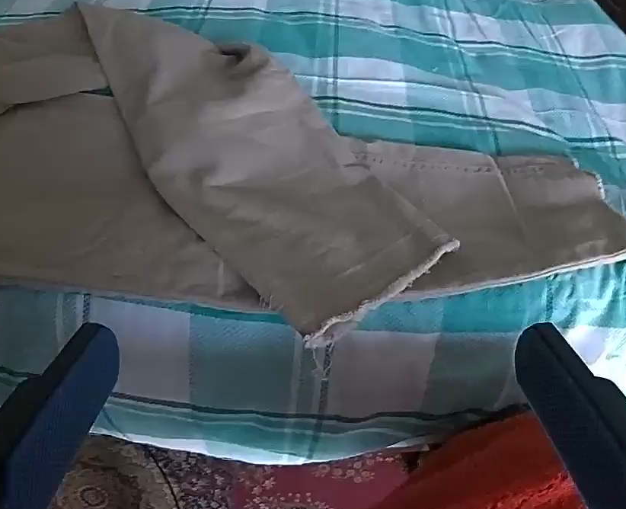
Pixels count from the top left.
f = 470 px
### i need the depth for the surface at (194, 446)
0.378 meters

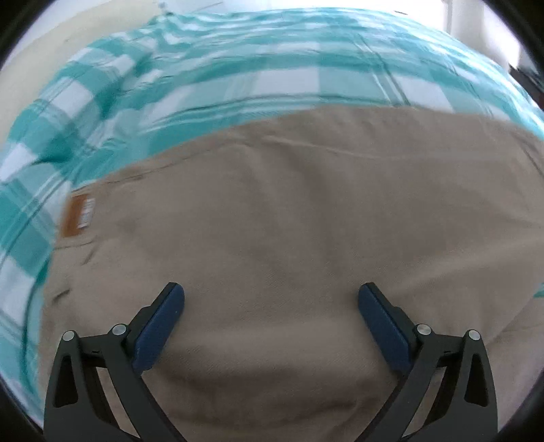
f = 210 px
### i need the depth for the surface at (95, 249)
0.128 meters

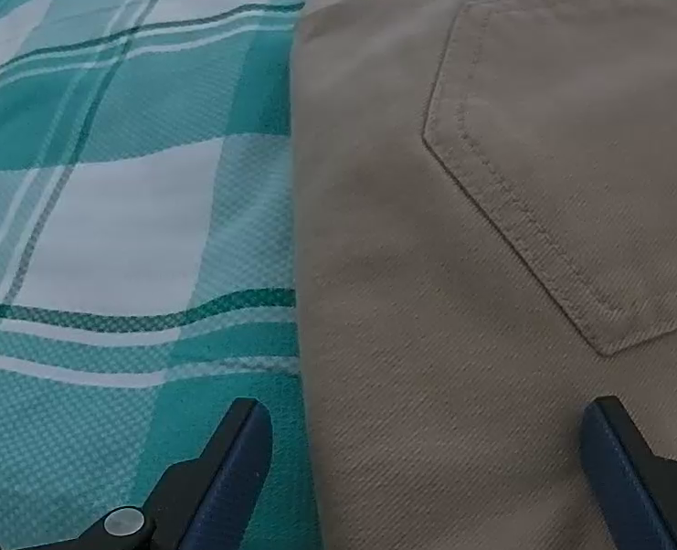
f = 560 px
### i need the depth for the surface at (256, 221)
0.187 meters

